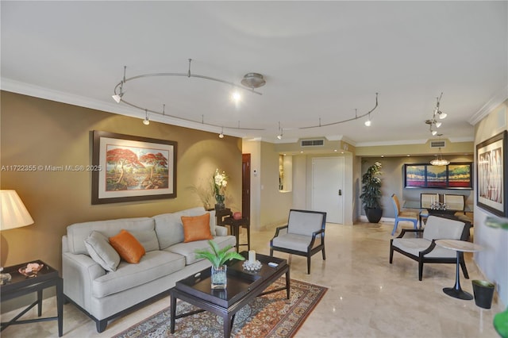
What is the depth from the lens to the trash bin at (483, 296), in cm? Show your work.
Edges: (483, 280), (483, 308)
Actual size across the line of sight ≈ 31.1 cm
Apparent size = 308 − 280 = 28 px
Focal length ≈ 270 px
Distance from the camera = focal length × actual size ÷ apparent size = 270 × 31.1 ÷ 28 = 299.9 cm
